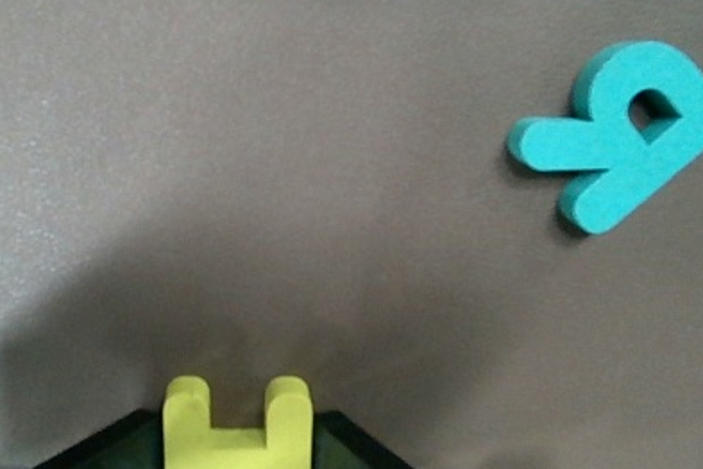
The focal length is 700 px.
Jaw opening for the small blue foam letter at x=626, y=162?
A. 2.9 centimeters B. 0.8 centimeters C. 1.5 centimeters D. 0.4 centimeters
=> A.
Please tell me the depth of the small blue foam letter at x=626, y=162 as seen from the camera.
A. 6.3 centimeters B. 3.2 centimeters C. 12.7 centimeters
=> C.
